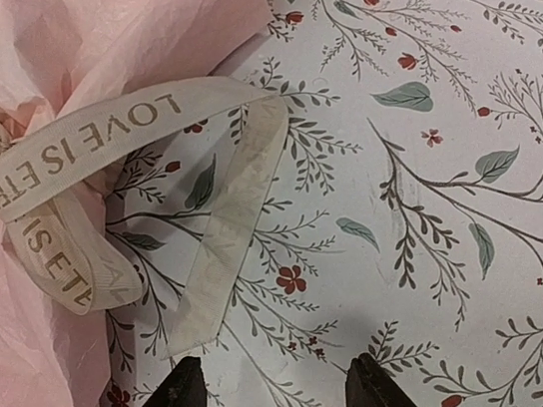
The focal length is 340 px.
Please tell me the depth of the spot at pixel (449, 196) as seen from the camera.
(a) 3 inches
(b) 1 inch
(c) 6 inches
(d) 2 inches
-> (c) 6 inches
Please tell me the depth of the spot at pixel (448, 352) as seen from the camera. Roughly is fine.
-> 5 inches.
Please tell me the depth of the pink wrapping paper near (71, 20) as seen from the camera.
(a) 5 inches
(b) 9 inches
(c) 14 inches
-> (a) 5 inches
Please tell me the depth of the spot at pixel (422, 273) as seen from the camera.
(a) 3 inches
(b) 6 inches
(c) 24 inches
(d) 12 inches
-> (b) 6 inches
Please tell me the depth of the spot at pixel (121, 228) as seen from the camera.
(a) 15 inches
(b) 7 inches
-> (b) 7 inches
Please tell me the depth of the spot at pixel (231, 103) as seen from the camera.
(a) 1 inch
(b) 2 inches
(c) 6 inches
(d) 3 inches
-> (c) 6 inches
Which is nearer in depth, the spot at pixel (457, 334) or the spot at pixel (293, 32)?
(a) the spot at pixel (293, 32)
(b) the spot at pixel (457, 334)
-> (b) the spot at pixel (457, 334)
